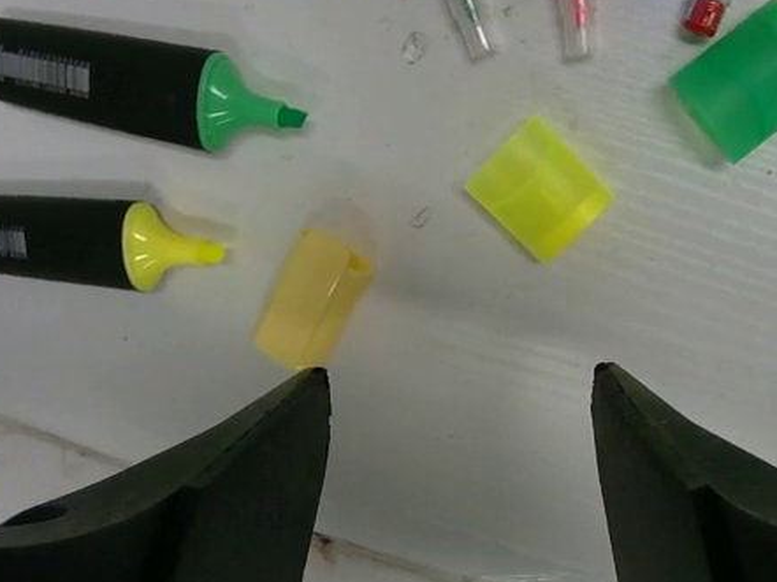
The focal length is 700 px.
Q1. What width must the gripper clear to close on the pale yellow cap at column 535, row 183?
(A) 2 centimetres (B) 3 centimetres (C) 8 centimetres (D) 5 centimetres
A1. B

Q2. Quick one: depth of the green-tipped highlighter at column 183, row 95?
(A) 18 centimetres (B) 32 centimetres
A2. A

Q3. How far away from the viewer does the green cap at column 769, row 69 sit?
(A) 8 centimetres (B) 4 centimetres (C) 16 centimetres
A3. C

